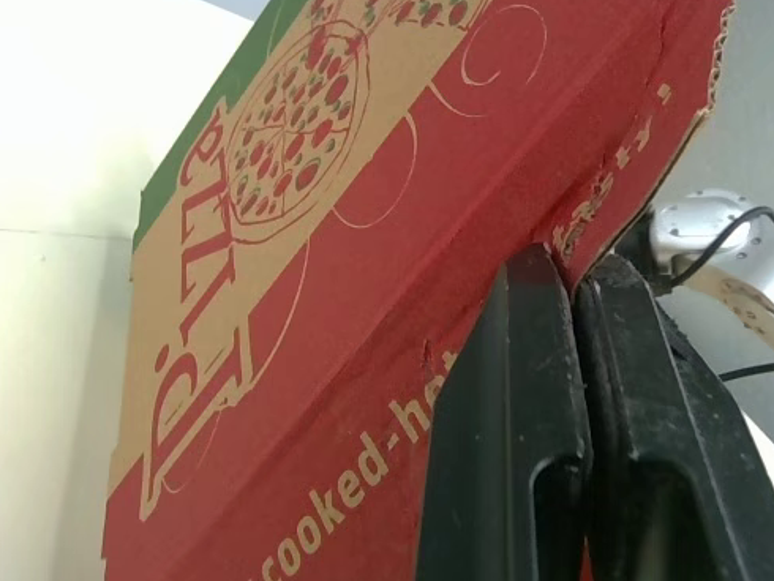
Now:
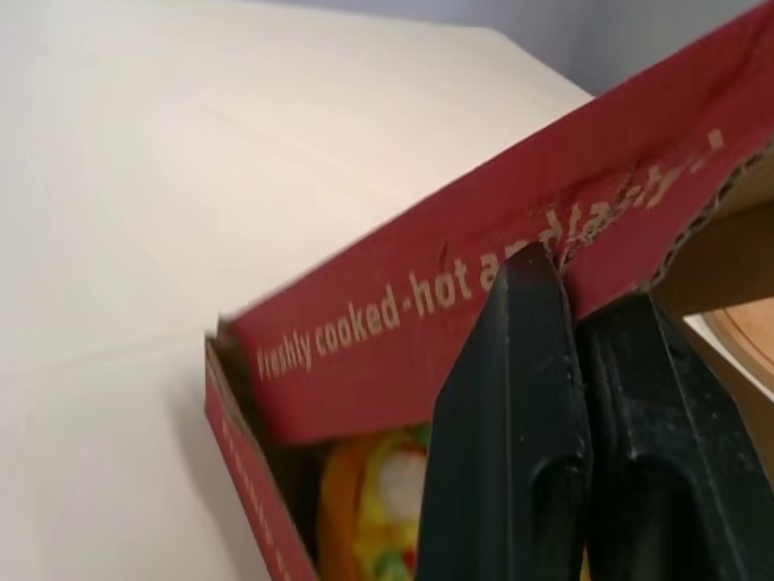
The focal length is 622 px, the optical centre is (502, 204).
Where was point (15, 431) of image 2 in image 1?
out of view
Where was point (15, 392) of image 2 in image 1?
out of view
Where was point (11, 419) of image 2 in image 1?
out of view
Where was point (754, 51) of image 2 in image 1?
on the gripper
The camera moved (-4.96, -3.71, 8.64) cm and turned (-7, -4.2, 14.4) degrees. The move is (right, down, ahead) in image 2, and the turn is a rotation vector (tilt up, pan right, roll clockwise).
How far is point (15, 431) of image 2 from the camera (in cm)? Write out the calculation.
Same point in image 1: out of view, so can't triangulate
Estimated depth ≈ 20.7 cm
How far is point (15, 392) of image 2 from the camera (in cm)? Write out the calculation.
Same point in image 1: out of view, so can't triangulate
Estimated depth ≈ 21.8 cm
